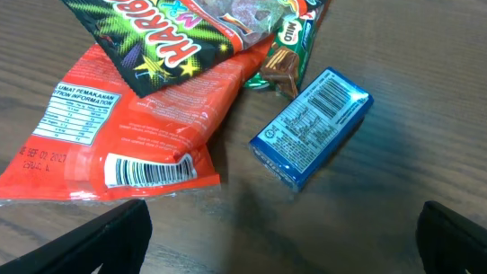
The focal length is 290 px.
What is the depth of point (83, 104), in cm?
15.2
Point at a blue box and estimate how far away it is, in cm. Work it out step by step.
Pixel: (312, 126)
Endpoints: (270, 170), (352, 82)
Size in pixels = sqrt((352 - 270)^2 + (170 - 82)^2) = 120 px
Real size: about 7.7 cm
Distance = focal length * real size / size in pixels = 290 * 7.7 / 120 = 18.6 cm
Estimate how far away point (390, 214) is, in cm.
17.4
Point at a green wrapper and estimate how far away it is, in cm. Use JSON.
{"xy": [288, 49], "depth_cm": 20.5}
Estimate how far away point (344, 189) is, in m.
0.180
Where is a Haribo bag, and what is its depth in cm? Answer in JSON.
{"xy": [163, 17], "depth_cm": 19.7}
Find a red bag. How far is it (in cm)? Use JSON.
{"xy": [127, 130], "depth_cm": 14.5}
